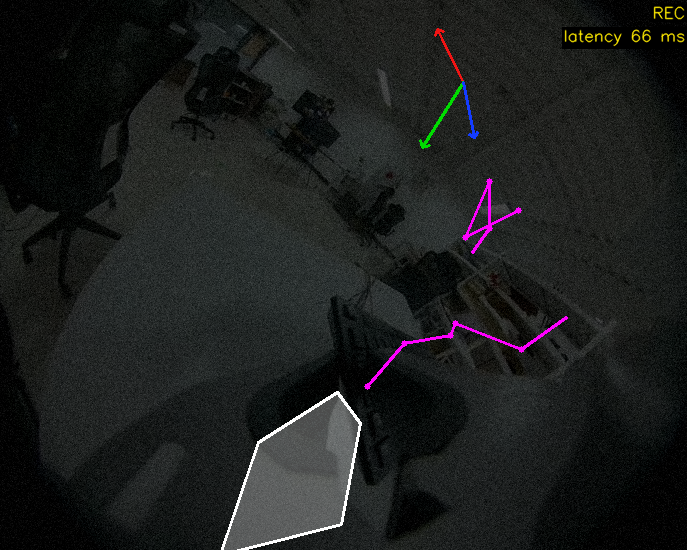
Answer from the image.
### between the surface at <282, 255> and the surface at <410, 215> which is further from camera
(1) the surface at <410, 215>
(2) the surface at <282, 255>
1

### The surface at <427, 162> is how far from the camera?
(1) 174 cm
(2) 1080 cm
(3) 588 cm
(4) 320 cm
4

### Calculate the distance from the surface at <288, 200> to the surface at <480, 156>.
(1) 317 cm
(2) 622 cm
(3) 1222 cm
1

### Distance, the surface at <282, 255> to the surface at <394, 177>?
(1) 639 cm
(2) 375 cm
2

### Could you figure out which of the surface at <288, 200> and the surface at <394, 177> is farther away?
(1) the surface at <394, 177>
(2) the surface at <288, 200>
1

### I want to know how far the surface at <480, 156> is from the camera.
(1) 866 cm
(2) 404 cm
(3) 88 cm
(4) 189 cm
4

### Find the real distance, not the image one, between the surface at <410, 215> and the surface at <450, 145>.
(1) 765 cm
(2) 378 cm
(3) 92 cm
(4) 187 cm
4

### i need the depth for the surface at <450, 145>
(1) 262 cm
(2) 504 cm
1

